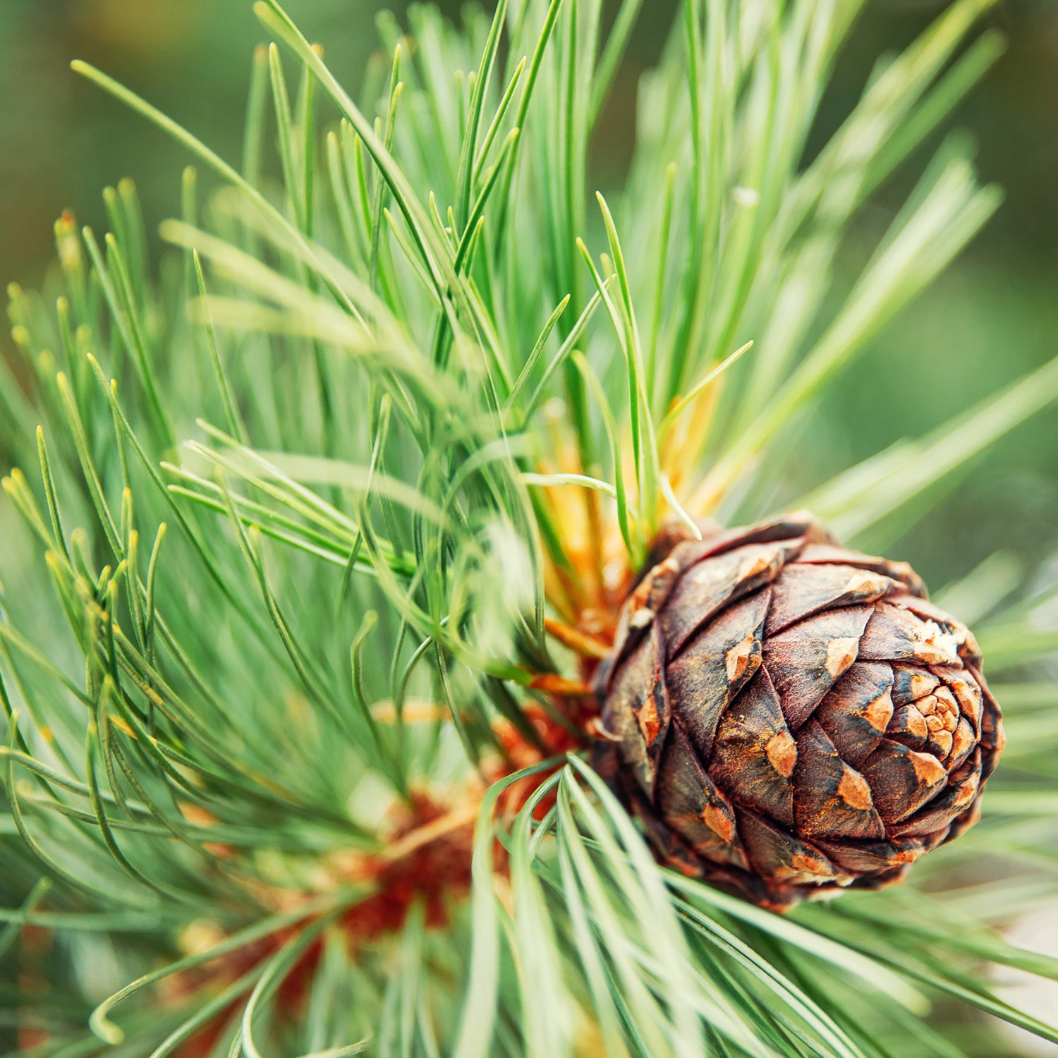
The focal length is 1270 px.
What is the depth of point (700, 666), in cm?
16.6
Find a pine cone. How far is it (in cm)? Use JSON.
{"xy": [793, 713], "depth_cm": 16.2}
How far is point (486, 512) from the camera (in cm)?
16.5
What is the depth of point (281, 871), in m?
0.219
